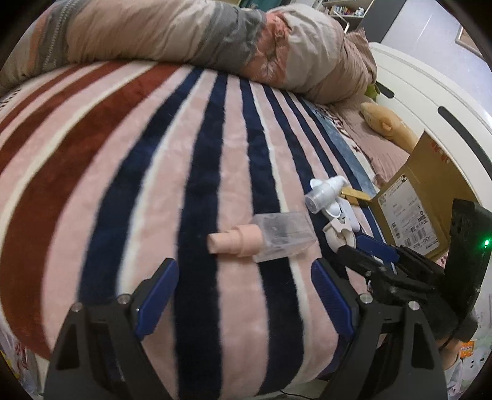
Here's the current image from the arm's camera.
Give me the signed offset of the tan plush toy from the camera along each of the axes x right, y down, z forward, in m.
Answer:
[0.408, -0.249, 0.399]
